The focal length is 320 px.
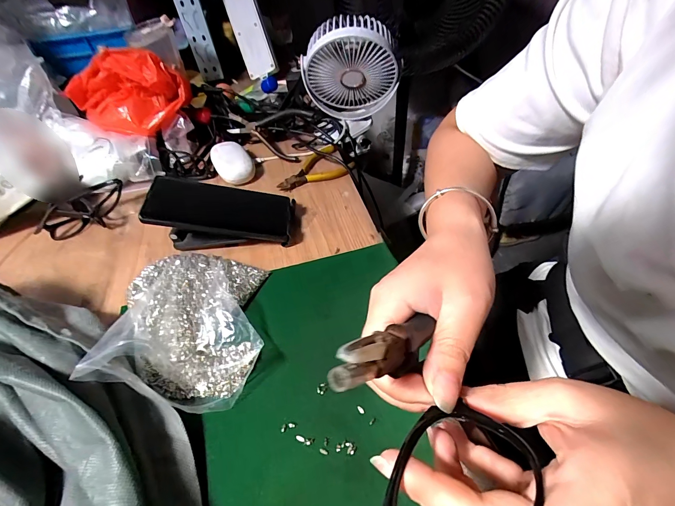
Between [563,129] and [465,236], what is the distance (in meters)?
0.138

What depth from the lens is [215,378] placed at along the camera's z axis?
0.977ft

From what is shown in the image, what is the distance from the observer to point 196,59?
0.719 m

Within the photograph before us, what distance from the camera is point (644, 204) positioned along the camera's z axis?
0.598 ft

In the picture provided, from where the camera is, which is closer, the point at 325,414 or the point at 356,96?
the point at 325,414

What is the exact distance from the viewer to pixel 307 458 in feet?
0.837

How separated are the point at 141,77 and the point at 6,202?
0.245m

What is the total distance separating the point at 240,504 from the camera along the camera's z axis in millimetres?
241

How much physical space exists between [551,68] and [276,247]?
31.4 centimetres

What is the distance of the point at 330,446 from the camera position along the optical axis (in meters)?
0.259

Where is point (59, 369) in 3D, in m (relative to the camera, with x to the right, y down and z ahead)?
(-0.218, 0.091, 0.255)

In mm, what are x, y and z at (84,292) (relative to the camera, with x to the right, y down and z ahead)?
(-300, 47, 385)

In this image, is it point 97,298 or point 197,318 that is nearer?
point 197,318

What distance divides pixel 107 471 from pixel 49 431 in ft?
0.206

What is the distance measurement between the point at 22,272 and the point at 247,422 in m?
0.375

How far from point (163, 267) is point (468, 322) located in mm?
314

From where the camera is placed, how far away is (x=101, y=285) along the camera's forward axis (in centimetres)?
39.2

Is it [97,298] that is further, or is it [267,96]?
[267,96]

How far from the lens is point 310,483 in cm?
24.5

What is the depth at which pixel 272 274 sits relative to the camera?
376 millimetres

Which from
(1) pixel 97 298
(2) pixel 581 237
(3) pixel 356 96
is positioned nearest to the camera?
(2) pixel 581 237

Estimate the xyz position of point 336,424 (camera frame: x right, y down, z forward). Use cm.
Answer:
(-0.1, 14.2, 27.0)

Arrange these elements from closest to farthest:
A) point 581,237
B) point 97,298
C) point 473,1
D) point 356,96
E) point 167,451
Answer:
point 581,237, point 167,451, point 97,298, point 356,96, point 473,1
